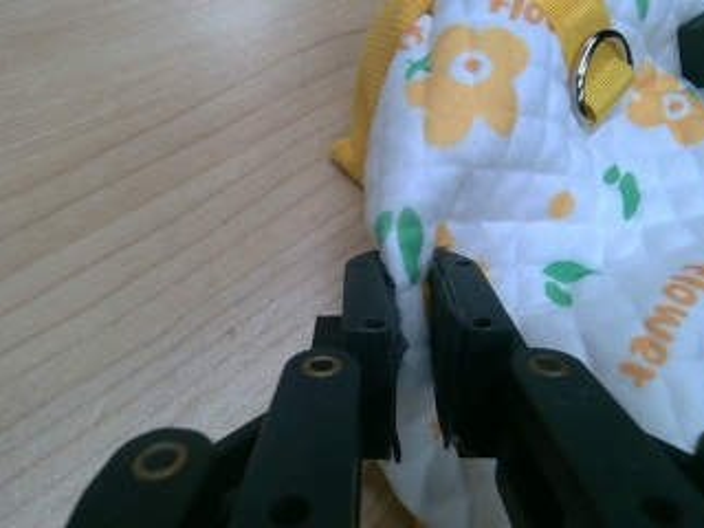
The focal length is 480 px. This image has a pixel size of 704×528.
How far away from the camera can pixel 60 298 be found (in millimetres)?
119

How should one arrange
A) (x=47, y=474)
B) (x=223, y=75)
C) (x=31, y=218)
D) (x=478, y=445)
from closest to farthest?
(x=478, y=445) < (x=47, y=474) < (x=31, y=218) < (x=223, y=75)

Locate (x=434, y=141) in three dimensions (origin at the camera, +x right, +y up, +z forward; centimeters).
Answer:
(1.5, 2.3, 8.9)

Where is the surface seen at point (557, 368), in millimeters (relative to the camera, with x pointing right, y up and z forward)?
(30, -15, 69)

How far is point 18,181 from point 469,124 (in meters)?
0.121

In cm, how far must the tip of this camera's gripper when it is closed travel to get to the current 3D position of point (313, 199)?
4.7

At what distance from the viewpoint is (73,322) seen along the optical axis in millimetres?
117

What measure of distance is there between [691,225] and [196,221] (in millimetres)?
122

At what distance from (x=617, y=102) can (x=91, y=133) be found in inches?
5.66

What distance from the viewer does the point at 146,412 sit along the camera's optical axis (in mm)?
110

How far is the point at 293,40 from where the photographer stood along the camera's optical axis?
17.3 centimetres

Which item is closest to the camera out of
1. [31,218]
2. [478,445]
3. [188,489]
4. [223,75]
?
[188,489]

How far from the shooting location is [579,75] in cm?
9.9

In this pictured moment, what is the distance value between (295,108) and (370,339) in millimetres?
107

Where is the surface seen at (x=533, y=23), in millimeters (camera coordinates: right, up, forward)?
(36, 48, 94)

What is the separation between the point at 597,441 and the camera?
0.175 ft

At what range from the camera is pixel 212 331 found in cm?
12.1

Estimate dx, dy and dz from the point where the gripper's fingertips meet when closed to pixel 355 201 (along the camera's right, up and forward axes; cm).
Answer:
(-1.0, 2.7, 3.2)

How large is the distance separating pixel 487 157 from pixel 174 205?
3.46 inches

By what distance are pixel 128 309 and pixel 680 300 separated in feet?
0.400

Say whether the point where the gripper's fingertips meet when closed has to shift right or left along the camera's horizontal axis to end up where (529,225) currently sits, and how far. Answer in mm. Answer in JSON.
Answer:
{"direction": "right", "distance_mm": 26}

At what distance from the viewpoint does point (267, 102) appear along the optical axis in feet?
0.518

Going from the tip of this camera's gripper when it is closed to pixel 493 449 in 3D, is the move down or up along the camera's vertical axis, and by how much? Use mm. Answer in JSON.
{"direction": "down", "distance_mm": 24}

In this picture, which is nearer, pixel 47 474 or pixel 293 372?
pixel 293 372

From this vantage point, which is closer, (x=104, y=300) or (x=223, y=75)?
(x=104, y=300)

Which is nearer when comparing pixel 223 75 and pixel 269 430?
pixel 269 430

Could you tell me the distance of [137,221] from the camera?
13.1cm
